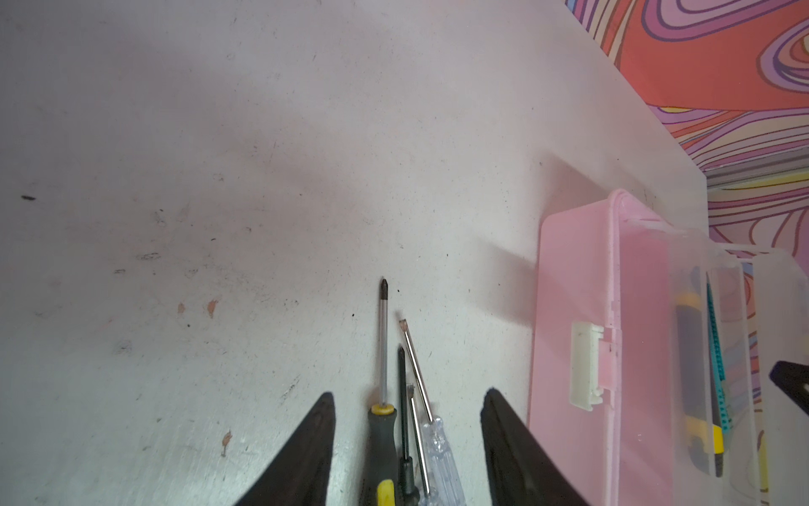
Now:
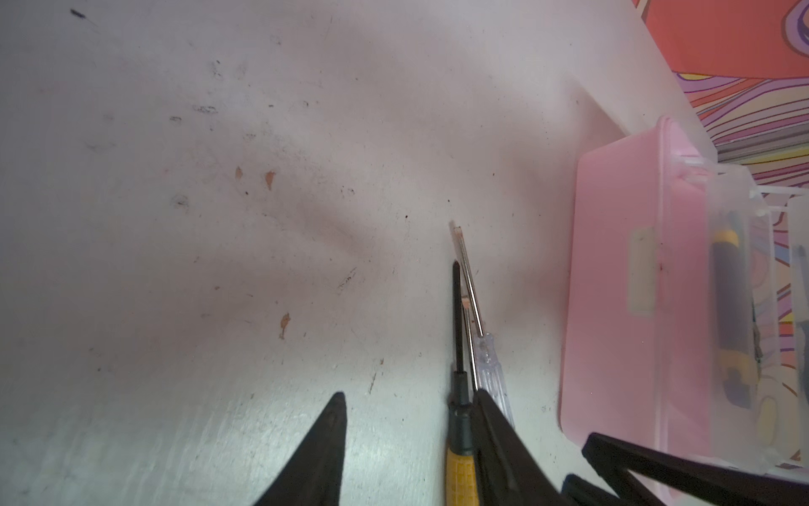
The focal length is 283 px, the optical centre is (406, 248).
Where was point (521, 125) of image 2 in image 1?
[477, 200]
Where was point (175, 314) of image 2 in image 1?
[117, 452]
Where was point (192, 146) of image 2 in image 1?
[135, 292]
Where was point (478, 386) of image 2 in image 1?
[426, 473]
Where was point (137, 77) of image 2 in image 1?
[83, 242]
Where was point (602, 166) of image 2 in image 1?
[562, 232]
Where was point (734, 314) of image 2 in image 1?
[695, 381]
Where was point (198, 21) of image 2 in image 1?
[142, 177]
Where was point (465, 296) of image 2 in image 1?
[412, 382]
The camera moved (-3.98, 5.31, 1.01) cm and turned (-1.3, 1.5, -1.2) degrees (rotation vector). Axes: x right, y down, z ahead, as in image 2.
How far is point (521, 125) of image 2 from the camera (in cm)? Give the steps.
In image 1: (477, 200)
Lens distortion: small, but non-square pixels can throw off triangulation
Depth by eye ≈ 23.9 cm
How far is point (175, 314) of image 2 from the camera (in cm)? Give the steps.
In image 1: (117, 452)
Lens distortion: small, but non-square pixels can throw off triangulation
Depth by eye ≈ 11.1 cm
